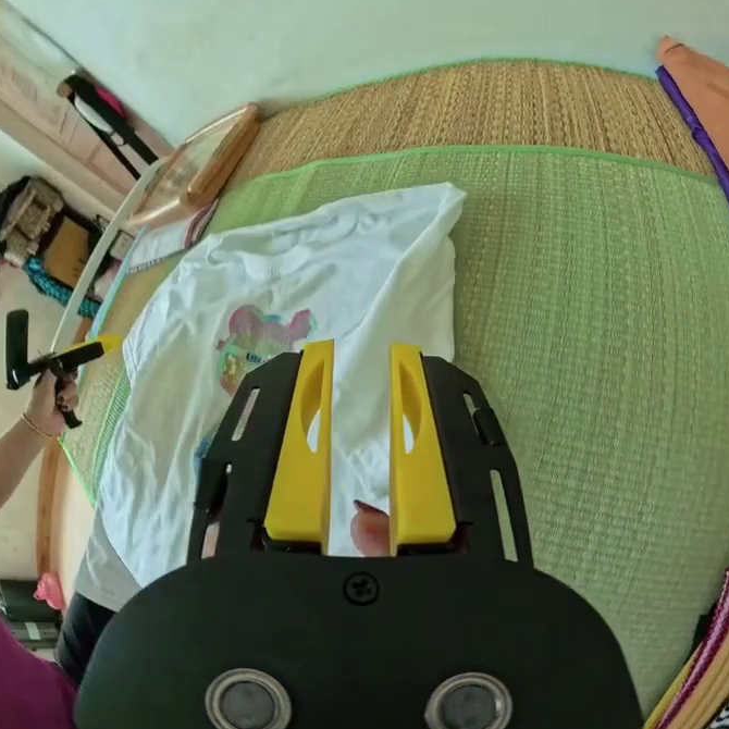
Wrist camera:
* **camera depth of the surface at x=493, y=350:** 23.9cm.
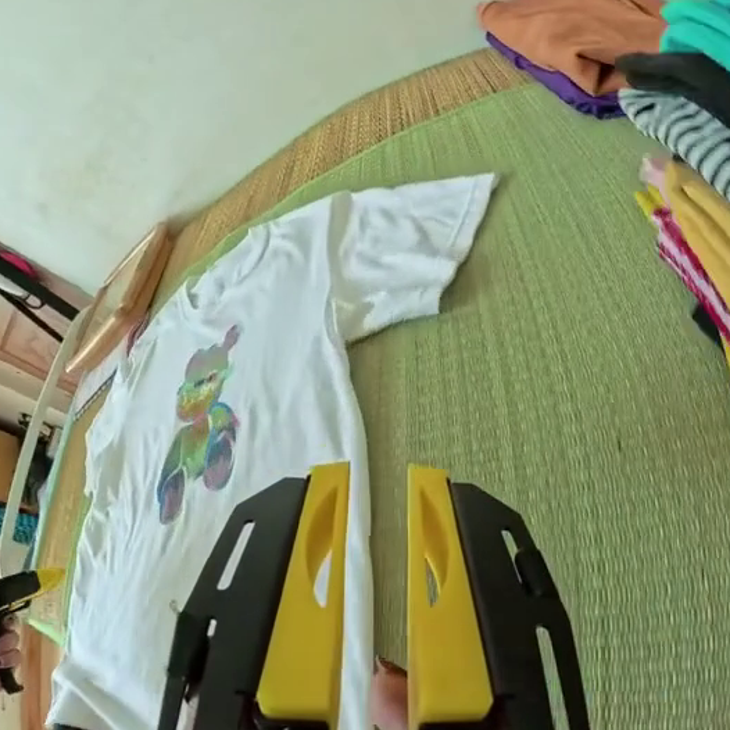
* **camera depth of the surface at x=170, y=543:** 36.0cm.
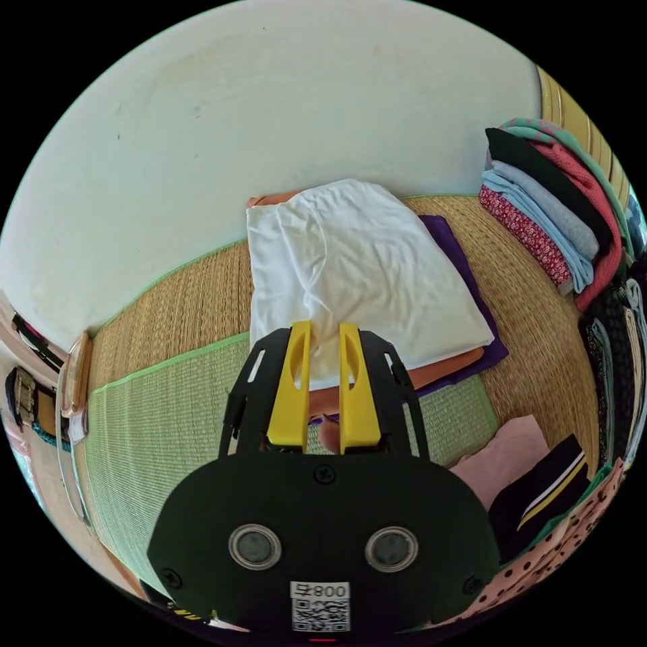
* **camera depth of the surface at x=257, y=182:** 32.3cm.
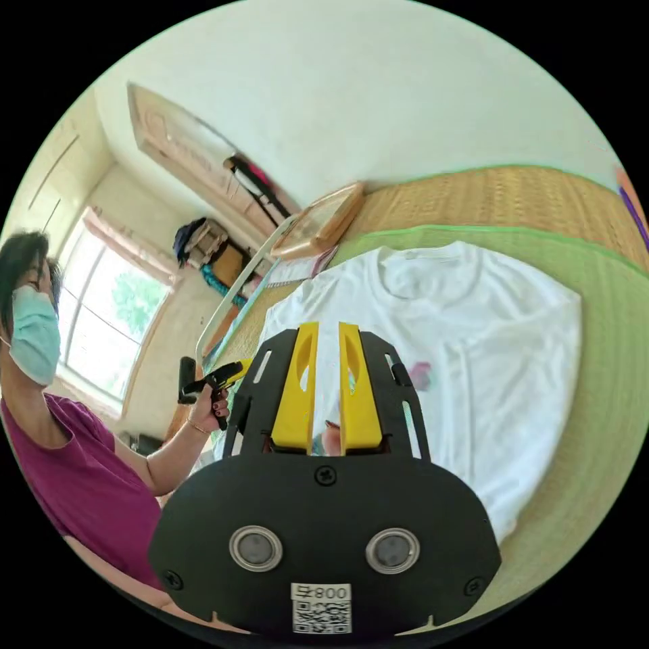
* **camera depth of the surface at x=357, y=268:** 38.7cm.
